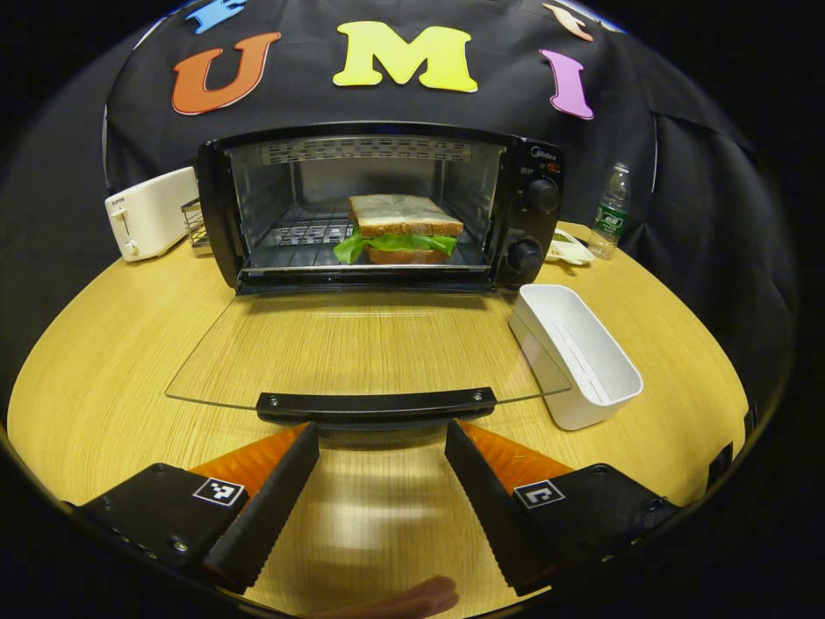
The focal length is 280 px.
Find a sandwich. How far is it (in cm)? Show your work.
Pixel: (405, 231)
Edge pixels: (354, 229), (462, 229)
Span in the image = 462 - 354 = 108 px
Physical span ≈ 10.6 cm
Distance = focal length × physical span / span in the image = 280 × 10.6 / 108 = 27.5 cm
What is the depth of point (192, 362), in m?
0.22
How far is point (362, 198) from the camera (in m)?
0.34
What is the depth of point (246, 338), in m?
0.25
